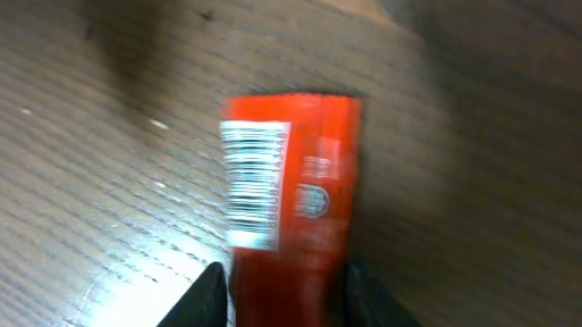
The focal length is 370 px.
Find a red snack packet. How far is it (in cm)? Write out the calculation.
Pixel: (291, 135)
Opposite edges: (228, 228), (346, 228)
Size in the image = 346 - 228 = 118 px
Actual size ~ 3.0 cm
Distance = focal length * actual size / size in the image = 370 * 3.0 / 118 = 9.4 cm
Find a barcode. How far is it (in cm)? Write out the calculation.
Pixel: (254, 140)
Opposite edges: (252, 247), (255, 121)
Size in the image = sqrt((255 - 252)**2 + (247 - 121)**2) = 126 px
Actual size ~ 3.2 cm
Distance = focal length * actual size / size in the image = 370 * 3.2 / 126 = 9.4 cm
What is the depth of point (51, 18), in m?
0.117
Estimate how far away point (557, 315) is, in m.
0.094
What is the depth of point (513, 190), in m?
0.098
